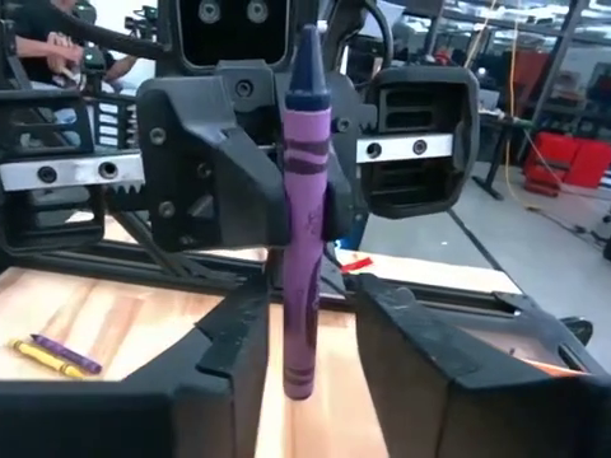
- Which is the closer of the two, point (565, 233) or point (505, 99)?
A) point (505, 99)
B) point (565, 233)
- B
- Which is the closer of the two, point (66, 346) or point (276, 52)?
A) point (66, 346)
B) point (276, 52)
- B
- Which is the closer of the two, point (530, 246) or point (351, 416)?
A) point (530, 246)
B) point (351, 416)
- B
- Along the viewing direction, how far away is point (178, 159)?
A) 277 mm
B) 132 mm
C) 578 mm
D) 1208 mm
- B
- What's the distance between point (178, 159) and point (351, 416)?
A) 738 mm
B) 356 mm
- B
